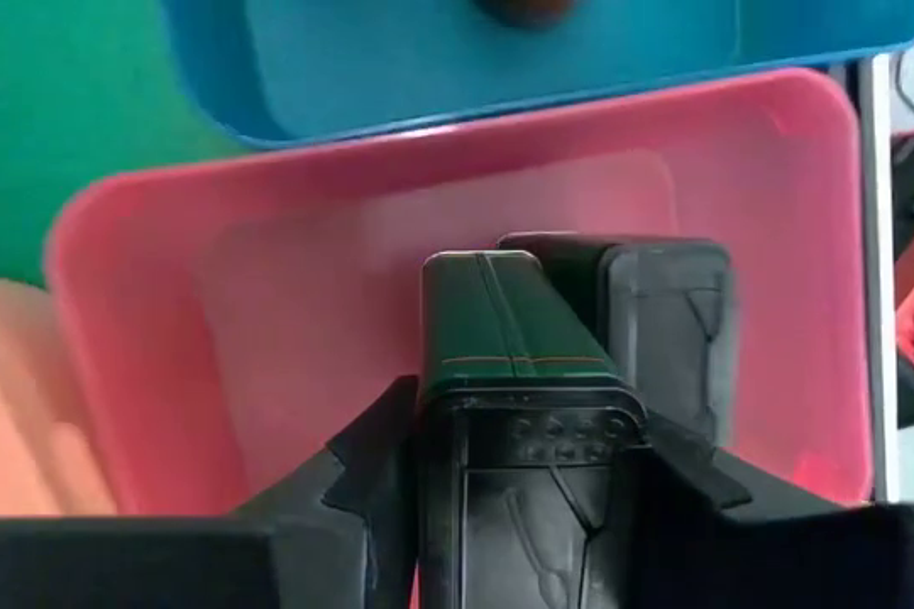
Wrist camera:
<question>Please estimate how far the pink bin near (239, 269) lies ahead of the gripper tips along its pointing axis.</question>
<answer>73mm</answer>
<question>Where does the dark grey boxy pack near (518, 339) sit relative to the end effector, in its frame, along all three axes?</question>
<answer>1mm to the right, 20mm up, 16mm back</answer>
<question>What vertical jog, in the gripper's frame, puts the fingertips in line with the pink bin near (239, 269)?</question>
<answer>5mm up</answer>
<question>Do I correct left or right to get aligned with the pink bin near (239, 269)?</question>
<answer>left</answer>
